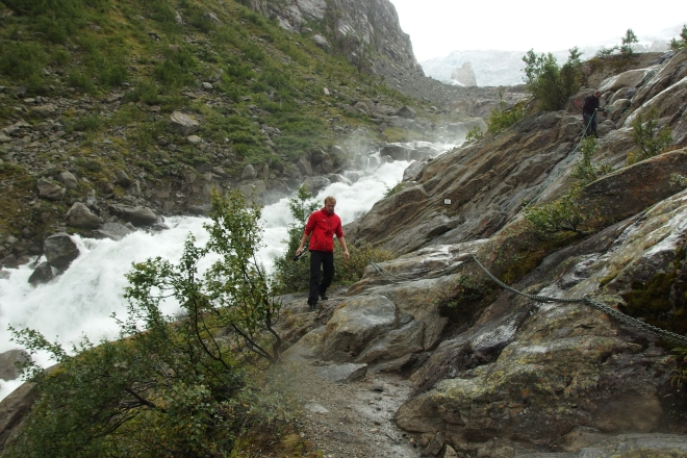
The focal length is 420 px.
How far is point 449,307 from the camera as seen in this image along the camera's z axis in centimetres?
587

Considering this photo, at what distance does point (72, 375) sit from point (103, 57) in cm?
2447

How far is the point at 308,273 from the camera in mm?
10289

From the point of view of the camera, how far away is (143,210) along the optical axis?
1688cm

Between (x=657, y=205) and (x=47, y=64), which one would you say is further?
(x=47, y=64)

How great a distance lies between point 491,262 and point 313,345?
282 centimetres

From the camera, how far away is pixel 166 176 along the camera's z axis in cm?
1917

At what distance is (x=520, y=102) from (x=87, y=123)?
18.7 metres

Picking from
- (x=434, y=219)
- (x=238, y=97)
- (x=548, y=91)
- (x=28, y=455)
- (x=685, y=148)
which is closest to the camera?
(x=28, y=455)

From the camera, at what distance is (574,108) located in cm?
1374

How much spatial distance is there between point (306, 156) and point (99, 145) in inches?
395

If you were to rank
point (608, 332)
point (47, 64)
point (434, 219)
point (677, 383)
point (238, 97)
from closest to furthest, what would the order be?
1. point (677, 383)
2. point (608, 332)
3. point (434, 219)
4. point (47, 64)
5. point (238, 97)

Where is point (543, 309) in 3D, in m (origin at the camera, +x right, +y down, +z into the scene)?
(2.01, 0.81, 4.26)

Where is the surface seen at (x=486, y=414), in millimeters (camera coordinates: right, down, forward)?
(1177, 1528, 3492)

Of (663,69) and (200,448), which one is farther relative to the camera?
(663,69)

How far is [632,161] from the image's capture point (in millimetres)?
7180

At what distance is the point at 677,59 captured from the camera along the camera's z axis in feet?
38.7

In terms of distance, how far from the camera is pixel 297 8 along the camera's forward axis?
4709cm

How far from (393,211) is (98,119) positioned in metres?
15.2

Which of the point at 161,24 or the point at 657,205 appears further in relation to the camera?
the point at 161,24

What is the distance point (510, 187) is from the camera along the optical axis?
37.1 feet

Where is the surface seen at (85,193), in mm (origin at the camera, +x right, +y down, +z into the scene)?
(-9925, -1384, 16359)

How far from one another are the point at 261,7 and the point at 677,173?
4504 centimetres
